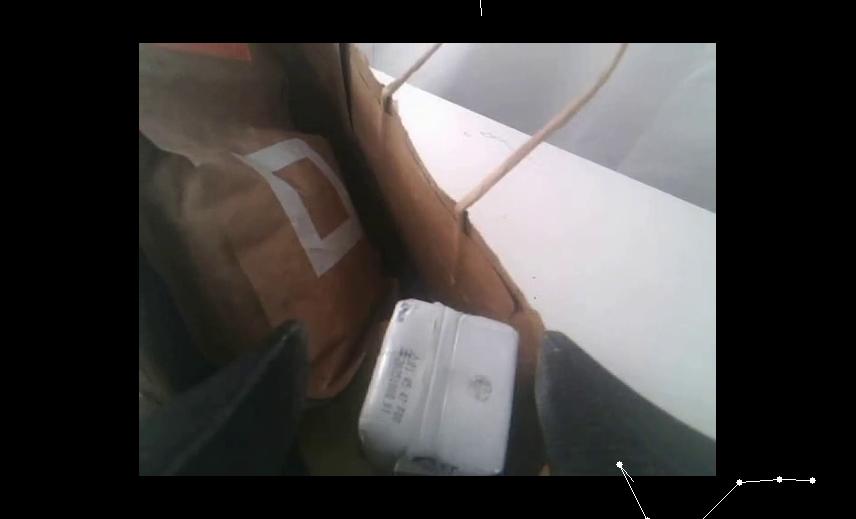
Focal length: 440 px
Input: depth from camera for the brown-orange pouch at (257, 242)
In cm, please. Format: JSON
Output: {"value_cm": 18.5}
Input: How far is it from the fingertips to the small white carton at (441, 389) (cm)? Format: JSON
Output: {"value_cm": 2.4}
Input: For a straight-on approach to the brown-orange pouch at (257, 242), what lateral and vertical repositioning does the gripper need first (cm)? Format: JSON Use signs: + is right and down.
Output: {"right_cm": -6.9, "down_cm": -0.6}
